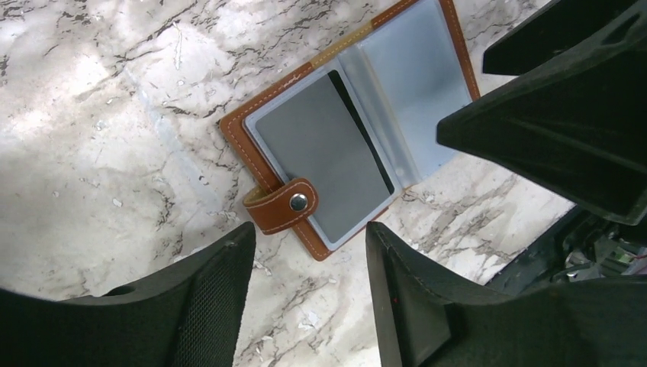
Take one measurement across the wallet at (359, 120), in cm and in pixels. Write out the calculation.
Actual size: about 9.9 cm
Endpoints: (316, 56), (405, 189)
Apparent size = sqrt((405 - 316)^2 + (189 - 56)^2) = 160 px
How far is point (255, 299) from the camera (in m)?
0.201
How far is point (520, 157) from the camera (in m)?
0.139
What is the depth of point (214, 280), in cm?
9.3
